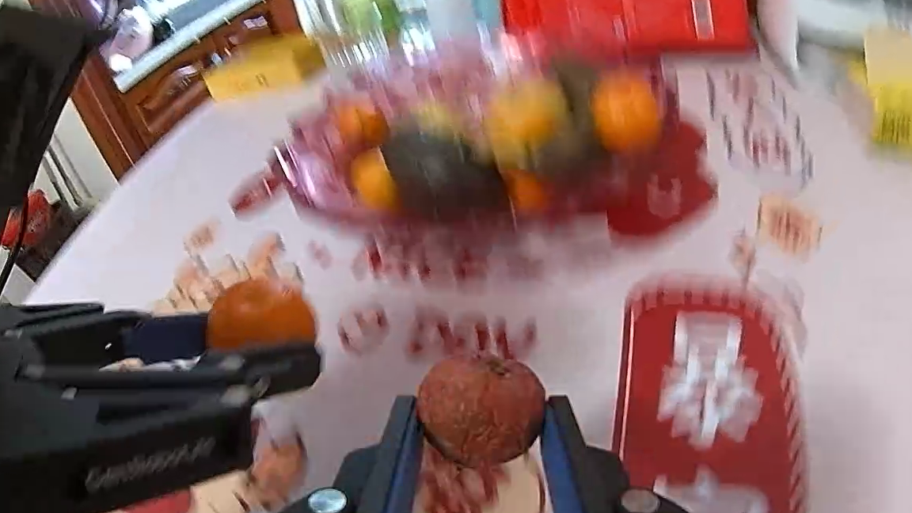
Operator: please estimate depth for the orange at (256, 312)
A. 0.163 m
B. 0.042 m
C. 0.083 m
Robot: A
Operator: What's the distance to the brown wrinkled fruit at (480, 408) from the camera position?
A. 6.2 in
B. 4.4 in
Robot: B
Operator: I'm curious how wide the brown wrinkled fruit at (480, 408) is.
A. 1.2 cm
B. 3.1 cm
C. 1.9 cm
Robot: B
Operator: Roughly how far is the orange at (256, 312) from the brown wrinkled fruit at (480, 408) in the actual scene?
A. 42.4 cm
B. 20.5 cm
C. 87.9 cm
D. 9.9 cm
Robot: D
